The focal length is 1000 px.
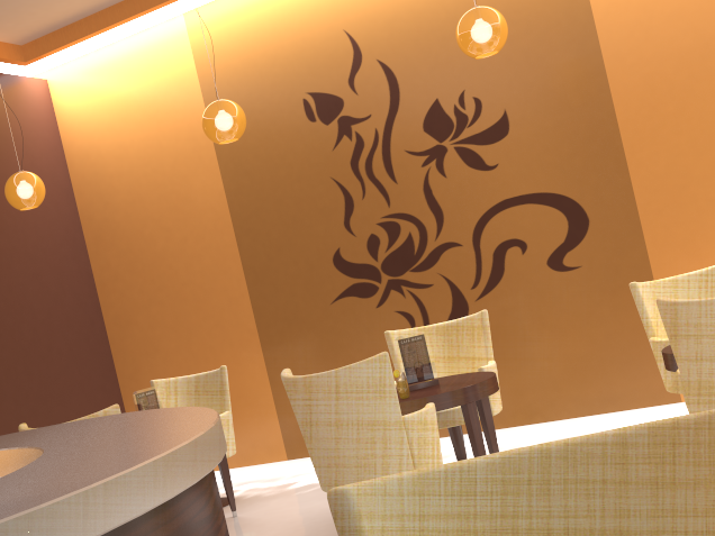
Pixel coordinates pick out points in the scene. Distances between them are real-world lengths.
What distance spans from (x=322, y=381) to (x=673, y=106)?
131 inches

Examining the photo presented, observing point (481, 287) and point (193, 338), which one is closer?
point (481, 287)

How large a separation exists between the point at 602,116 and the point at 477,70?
94 cm

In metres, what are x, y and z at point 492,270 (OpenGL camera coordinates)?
(0.98, -0.02, -7.35)

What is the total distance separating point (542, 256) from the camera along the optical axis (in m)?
7.20

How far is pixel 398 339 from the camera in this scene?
601cm

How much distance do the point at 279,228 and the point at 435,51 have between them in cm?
184

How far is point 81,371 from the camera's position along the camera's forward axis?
27.3 ft

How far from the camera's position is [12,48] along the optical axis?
8.23 meters

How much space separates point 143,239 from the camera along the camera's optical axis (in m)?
8.53

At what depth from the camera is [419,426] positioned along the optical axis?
16.6 feet

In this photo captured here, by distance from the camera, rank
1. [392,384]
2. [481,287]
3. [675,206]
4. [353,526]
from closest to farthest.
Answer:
[353,526] → [392,384] → [675,206] → [481,287]

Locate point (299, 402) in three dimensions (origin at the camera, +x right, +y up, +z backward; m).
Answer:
(-0.30, -0.70, -5.11)

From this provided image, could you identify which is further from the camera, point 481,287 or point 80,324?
point 80,324

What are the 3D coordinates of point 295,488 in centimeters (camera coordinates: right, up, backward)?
(-47, -165, -739)

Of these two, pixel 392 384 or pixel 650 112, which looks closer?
pixel 392 384

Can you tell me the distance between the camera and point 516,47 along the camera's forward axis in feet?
23.5

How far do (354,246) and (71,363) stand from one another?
2.62m

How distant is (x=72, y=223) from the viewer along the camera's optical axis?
8673mm

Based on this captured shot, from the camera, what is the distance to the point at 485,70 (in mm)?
7268

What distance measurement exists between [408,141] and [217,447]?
5267 mm

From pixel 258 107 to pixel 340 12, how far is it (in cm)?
98

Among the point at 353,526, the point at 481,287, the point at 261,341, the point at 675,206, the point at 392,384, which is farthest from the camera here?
the point at 261,341
